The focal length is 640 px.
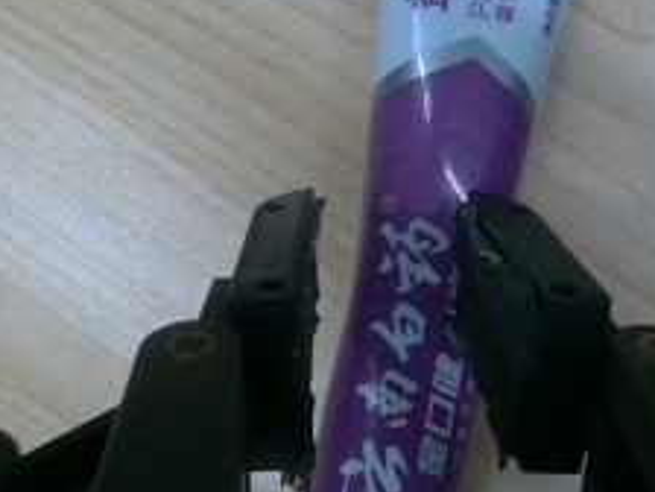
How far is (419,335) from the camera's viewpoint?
0.368 ft

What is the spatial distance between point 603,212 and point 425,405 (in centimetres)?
5.8

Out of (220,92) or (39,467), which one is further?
(220,92)

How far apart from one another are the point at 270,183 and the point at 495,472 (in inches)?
3.15

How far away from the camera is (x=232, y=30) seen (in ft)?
0.451

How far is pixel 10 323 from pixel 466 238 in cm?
10.8

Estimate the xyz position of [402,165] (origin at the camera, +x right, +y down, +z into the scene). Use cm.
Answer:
(1.3, -1.5, 11.4)

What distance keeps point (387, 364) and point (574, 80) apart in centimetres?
7.3

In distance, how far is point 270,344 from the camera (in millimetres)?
77

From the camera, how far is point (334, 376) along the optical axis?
120 millimetres

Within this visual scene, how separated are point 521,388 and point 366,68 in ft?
0.270

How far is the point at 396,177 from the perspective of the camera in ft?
0.374

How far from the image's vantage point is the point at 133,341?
144 millimetres

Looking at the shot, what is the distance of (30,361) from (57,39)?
74 millimetres

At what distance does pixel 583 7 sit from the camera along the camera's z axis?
0.132 meters

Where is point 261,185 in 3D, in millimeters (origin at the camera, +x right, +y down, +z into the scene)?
(-15, -13, 140)

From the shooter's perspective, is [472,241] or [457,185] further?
[457,185]

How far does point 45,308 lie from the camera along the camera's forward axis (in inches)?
5.72

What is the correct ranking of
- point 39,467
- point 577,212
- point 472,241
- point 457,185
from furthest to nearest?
point 577,212, point 457,185, point 472,241, point 39,467

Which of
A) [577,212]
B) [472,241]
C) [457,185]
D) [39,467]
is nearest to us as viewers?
[39,467]

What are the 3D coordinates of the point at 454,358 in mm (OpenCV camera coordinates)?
(23, 20, 114)

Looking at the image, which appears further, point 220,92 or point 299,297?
point 220,92

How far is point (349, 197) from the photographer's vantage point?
13.8 centimetres
